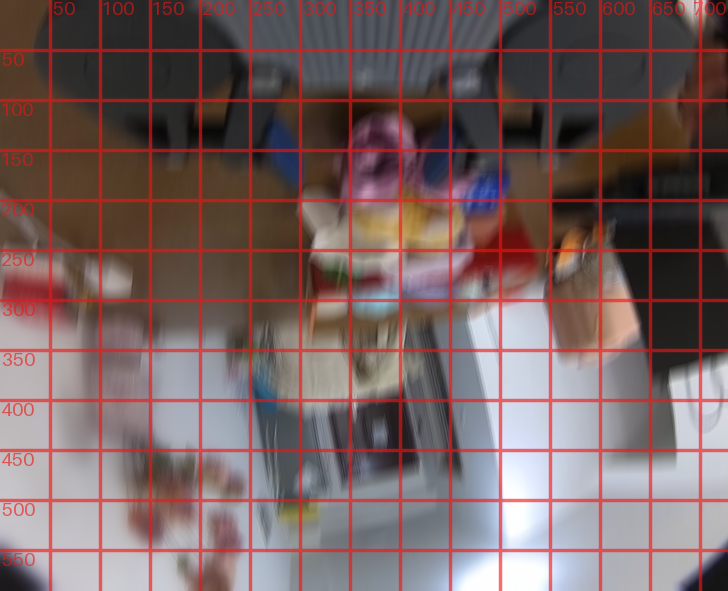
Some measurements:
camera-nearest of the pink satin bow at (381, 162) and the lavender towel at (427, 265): The pink satin bow
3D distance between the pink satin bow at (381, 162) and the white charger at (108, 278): 0.335 meters
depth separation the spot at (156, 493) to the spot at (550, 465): 2.002 meters
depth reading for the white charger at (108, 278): 0.315 meters
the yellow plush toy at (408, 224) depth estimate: 0.280 meters
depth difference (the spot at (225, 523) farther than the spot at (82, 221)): 0.248 meters
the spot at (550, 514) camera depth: 2.171 meters
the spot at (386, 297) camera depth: 0.529 meters
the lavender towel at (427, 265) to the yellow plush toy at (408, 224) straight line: 0.060 meters
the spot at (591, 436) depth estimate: 2.550 meters
